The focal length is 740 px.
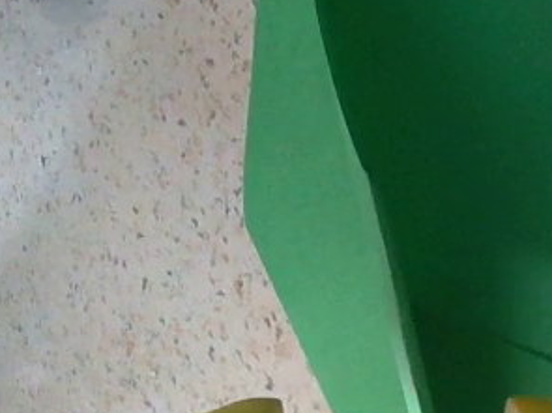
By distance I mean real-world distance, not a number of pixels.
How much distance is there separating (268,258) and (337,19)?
0.061 m

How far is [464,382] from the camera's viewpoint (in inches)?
5.31

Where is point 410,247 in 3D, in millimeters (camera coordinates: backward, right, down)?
(-141, 26, 8)

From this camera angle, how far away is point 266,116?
0.171 meters

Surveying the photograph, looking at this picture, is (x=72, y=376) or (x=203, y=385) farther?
(x=72, y=376)

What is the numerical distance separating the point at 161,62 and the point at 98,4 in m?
0.039

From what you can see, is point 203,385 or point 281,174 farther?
point 203,385

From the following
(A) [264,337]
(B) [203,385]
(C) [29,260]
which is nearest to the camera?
(A) [264,337]

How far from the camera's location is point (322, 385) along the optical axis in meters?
0.168

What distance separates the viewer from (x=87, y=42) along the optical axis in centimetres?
23.6

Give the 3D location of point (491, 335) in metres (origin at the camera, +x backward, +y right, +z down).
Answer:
(-0.129, 0.039, 0.023)

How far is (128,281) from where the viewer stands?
0.234 metres

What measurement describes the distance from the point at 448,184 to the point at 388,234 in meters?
0.018

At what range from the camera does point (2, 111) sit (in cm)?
29.5

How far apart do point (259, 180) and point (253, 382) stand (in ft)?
0.172

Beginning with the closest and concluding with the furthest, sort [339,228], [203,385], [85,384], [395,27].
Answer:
[395,27]
[339,228]
[203,385]
[85,384]

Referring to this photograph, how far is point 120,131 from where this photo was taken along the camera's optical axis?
0.740ft

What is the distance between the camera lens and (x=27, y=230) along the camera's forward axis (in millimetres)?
289

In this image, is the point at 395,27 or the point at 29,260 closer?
the point at 395,27

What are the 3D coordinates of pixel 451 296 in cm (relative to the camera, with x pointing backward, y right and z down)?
(-13.5, 3.3, 1.7)

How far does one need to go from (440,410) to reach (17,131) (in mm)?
204

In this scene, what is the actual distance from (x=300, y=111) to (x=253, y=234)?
3.6 centimetres

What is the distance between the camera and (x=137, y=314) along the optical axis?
0.762ft
